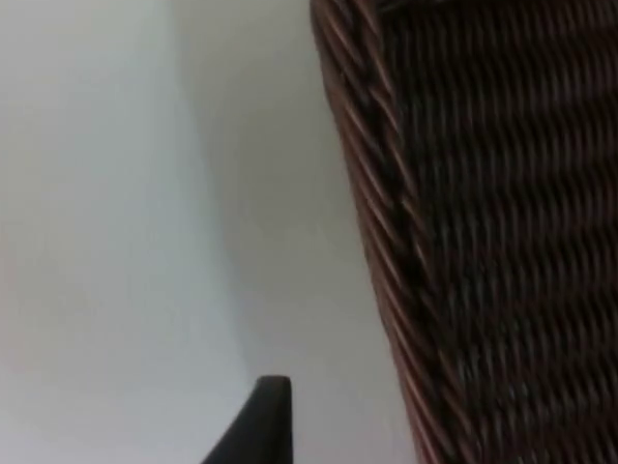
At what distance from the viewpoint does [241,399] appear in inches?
8.41

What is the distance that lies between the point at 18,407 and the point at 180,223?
76 mm

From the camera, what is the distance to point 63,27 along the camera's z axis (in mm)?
215

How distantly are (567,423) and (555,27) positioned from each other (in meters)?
0.154

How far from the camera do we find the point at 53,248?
0.671 feet

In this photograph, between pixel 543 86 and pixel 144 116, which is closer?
pixel 144 116

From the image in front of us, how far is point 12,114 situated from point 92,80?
2.7 cm

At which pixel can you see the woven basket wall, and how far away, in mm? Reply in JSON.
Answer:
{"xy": [493, 244], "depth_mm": 238}

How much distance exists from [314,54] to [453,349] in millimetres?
120

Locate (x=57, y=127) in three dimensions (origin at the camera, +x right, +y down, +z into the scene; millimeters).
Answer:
(-82, -34, 210)

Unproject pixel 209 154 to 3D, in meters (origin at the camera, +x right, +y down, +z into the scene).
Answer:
(-0.035, -0.027, 0.222)

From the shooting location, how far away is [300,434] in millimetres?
217

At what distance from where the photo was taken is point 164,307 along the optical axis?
0.211 metres

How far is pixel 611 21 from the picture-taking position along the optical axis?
264 millimetres

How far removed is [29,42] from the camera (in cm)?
21.2

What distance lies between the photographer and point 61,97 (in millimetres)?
212
